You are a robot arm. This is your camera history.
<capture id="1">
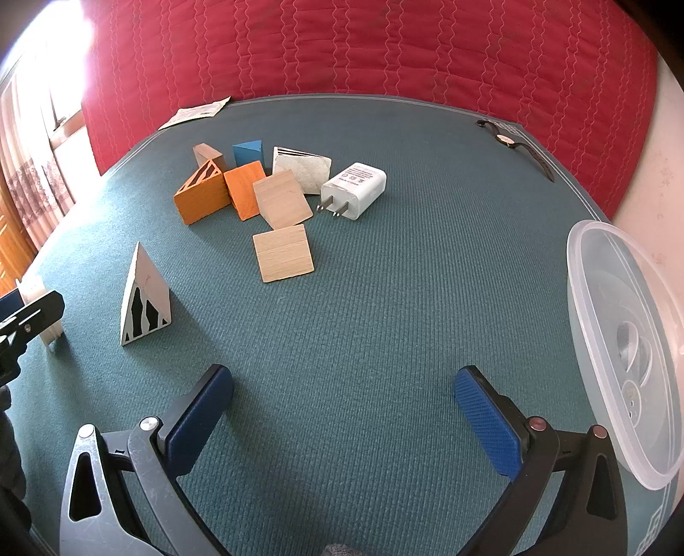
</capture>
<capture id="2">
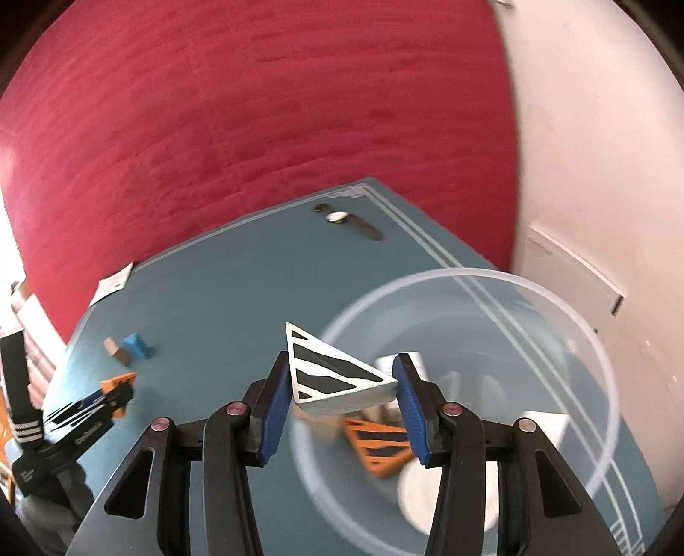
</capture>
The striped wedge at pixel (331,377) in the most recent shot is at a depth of 0.10 meters.
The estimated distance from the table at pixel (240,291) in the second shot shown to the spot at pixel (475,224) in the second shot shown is 0.66 meters.
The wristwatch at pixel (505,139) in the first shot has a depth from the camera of 0.30 meters.
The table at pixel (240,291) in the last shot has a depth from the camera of 0.33 meters.
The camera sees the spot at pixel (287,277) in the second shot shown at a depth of 0.33 meters.
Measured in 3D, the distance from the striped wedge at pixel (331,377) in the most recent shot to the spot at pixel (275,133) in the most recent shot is 0.53 meters.
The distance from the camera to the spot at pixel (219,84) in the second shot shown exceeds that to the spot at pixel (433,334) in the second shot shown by 0.16 meters.
